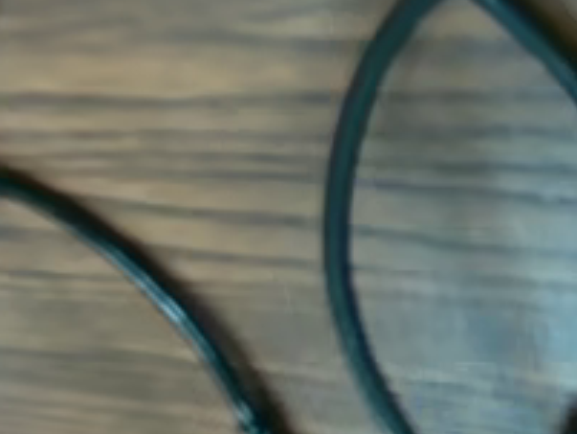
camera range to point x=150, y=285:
19.2 cm
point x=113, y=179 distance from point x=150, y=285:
2.3 cm
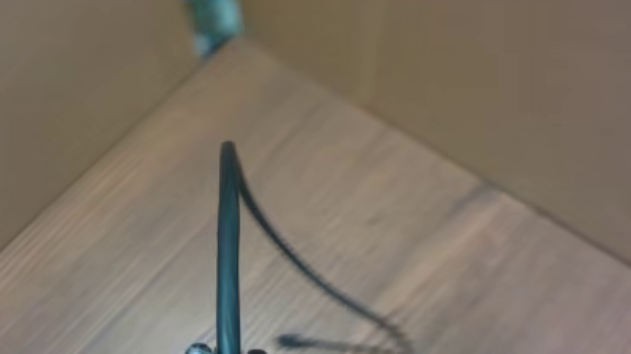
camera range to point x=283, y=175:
61.4 cm
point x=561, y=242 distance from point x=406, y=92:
22.2 cm
